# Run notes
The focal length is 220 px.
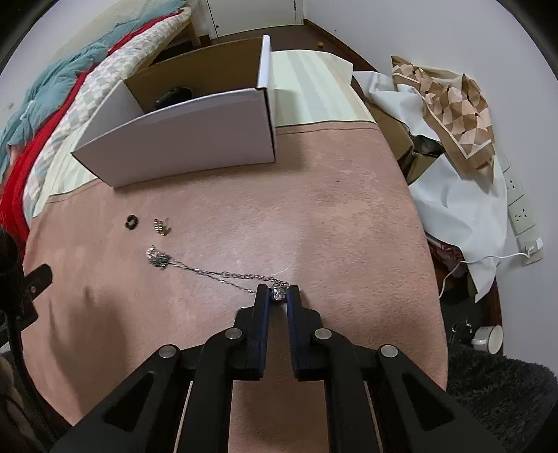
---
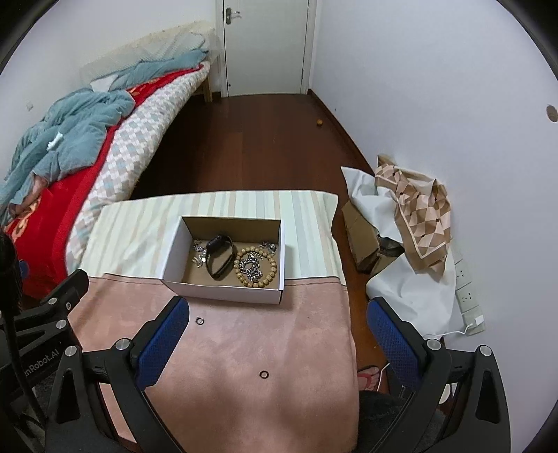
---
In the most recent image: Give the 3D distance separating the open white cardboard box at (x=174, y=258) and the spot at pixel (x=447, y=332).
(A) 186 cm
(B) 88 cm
(B) 88 cm
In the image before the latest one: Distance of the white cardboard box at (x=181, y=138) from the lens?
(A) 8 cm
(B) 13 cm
(B) 13 cm
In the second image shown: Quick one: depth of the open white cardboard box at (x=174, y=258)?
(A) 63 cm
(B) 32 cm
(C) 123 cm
(B) 32 cm
